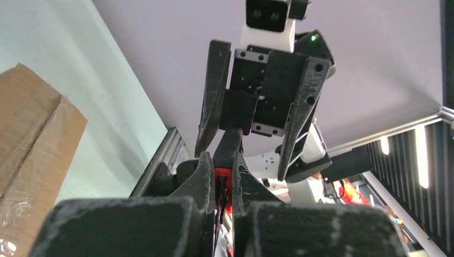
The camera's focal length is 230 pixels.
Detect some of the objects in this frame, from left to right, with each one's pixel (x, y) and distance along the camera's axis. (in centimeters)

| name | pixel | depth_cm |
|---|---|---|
| brown cardboard box | [41, 131] | 23.5 |
| fluorescent light | [422, 155] | 298.1 |

